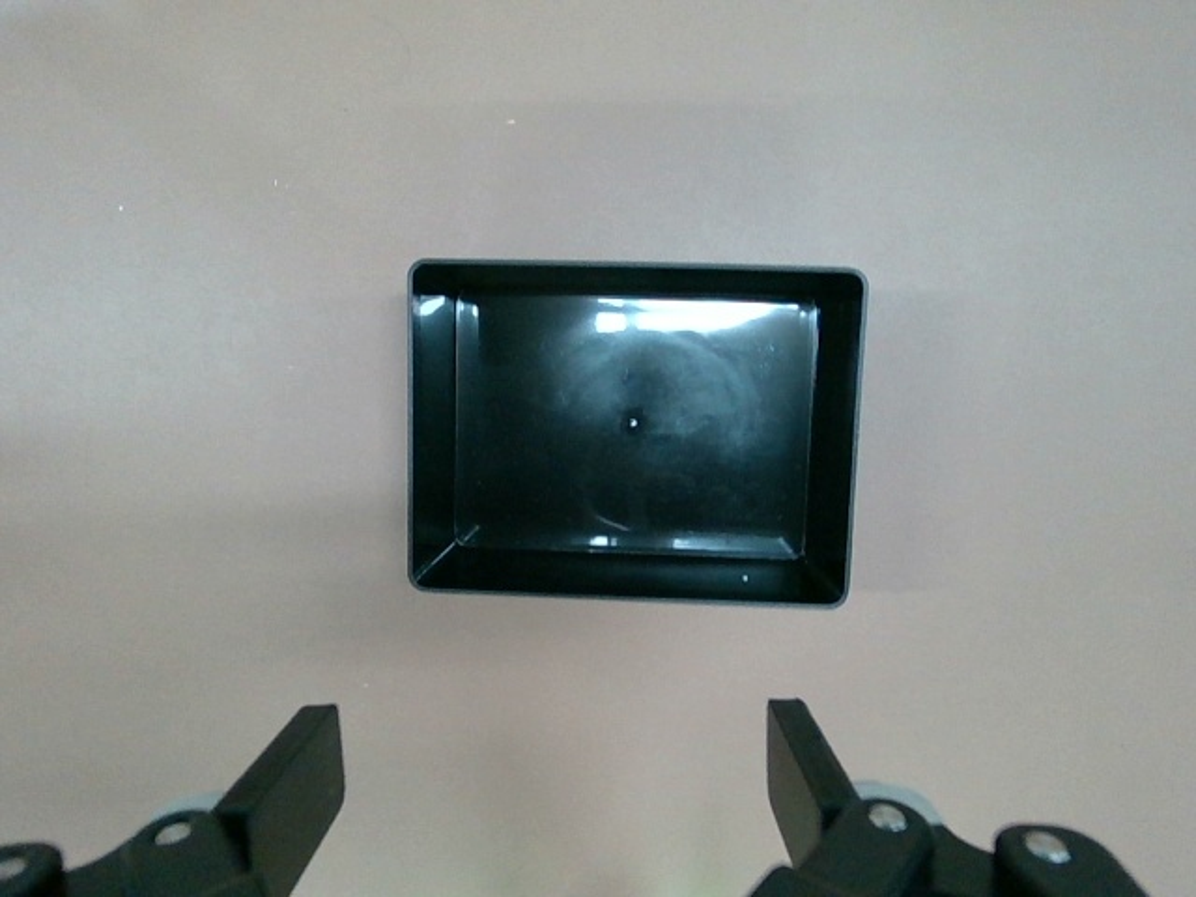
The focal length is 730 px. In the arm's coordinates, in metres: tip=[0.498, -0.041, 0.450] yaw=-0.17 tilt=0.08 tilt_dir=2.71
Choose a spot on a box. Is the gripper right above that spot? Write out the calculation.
Box: pixel (634, 438)
Where the gripper would land: (627, 472)
Gap right in the image: about 0.005 m
Gap up in the image: about 0.028 m
Image right, in the arm's axes = (cos(yaw), sin(yaw)) = (cos(-0.17), sin(-0.17)) = (0.986, -0.169)
Image up, in the arm's axes = (-sin(yaw), cos(yaw)) = (0.169, 0.986)
Move = gap right * image right + gap up * image up = 0.005 * (0.986, -0.169) + 0.028 * (0.169, 0.986) = (0.010, 0.027) m
New position = tip + move = (0.498, -0.041) + (0.010, 0.027) = (0.508, -0.014) m
Distance to move = sqrt(0.010^2 + 0.027^2) = 0.029 m
Lined up (within 0.02 m)? 0.029 >= 0.02, so no
